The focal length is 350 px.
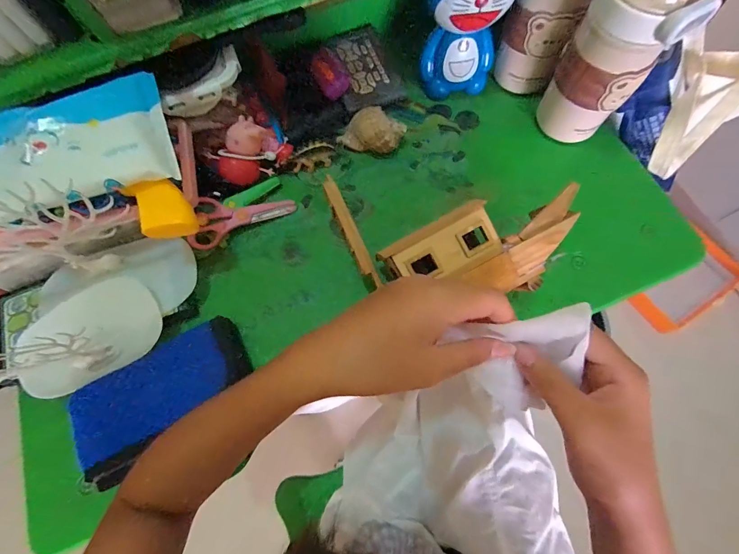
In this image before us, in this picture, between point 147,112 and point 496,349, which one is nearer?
point 496,349

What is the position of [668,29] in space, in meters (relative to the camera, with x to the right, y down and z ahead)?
(0.242, -0.200, 0.287)

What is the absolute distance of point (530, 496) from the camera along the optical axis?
0.391m

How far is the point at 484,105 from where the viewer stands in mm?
489

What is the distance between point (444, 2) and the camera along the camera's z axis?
0.355m

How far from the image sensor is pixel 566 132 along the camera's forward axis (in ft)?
1.371

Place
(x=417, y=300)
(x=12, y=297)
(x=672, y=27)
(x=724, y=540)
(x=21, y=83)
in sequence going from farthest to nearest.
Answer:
(x=724, y=540), (x=12, y=297), (x=21, y=83), (x=672, y=27), (x=417, y=300)

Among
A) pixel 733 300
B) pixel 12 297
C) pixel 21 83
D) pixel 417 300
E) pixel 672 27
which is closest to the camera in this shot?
pixel 417 300

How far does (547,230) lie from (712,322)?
3.697 feet

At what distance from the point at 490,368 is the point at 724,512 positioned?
1.735 metres

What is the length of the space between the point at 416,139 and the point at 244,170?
0.214 meters

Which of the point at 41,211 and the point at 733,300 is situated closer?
the point at 41,211

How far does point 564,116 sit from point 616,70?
7.2cm

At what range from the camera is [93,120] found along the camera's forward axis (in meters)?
0.305

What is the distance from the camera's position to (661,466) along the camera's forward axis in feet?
4.682

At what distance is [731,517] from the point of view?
1237mm

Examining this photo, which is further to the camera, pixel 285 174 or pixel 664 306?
pixel 664 306

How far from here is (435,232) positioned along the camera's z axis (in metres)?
0.319

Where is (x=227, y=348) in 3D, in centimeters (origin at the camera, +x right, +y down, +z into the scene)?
(-14.5, 7.3, 36.2)

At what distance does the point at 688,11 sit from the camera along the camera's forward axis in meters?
0.281

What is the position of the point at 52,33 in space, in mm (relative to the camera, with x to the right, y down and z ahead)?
(-272, -209, 304)

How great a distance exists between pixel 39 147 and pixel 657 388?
5.609 ft

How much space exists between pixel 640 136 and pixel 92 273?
26.31 inches
